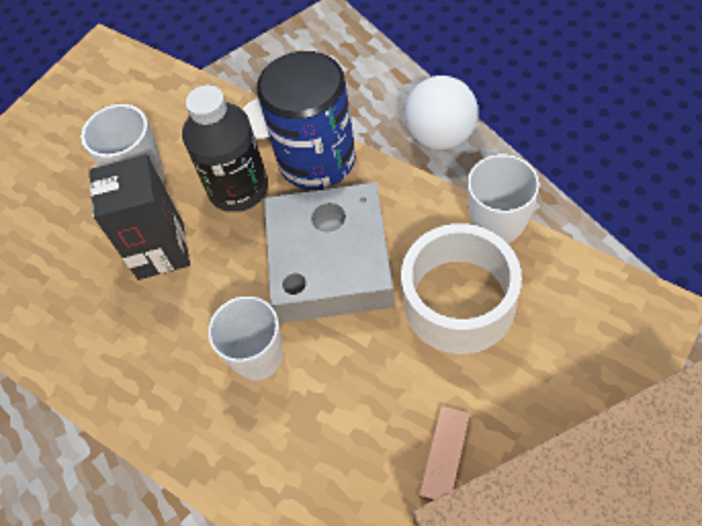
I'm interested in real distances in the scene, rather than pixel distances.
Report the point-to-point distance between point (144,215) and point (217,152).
0.079 metres.
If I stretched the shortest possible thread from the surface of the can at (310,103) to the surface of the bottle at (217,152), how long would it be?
0.012 metres.
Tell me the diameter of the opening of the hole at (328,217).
0.029 metres.
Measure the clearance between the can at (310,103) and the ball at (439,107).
0.049 metres.
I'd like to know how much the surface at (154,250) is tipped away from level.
90 degrees.
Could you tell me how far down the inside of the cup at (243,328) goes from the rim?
0.051 metres.
